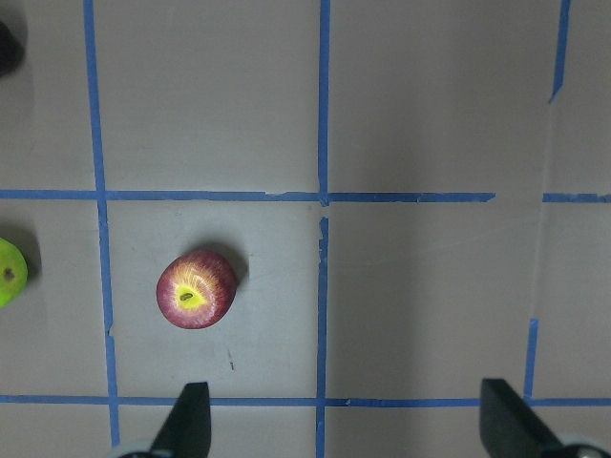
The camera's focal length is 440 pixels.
Looking through the camera, point (478, 328) is about 50.2cm away.
The vector from point (431, 141) to point (195, 224) has a length of 26.9cm.
The distance from the camera to point (342, 243) comes out to 48.6cm.
The range from the camera to point (287, 328) is 50.2cm.
Going straight from point (240, 169) to point (478, 328) covers 32.1cm.
Measured from the camera, point (240, 169) is 47.3cm away.
Point (431, 141) has a depth from the camera of 46.8cm.
